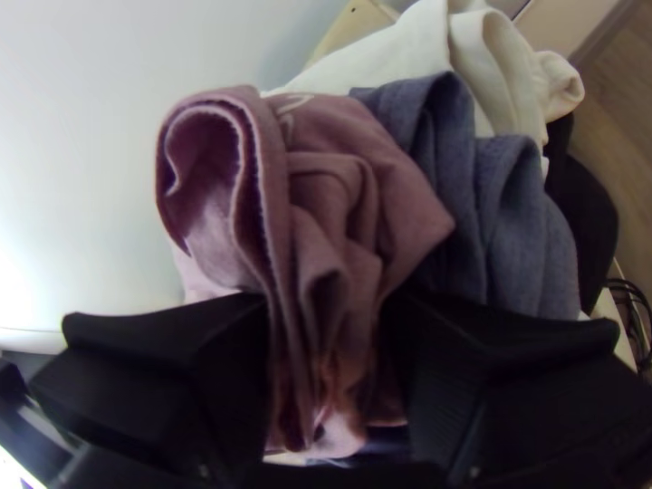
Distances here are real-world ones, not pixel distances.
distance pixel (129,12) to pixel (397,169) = 42.5 centimetres
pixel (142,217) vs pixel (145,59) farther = Pixel (142,217)
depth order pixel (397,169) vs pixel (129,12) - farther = Pixel (129,12)
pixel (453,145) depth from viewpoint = 8.9 centimetres
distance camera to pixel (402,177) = 8.5 centimetres
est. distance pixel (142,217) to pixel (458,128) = 71.7 centimetres
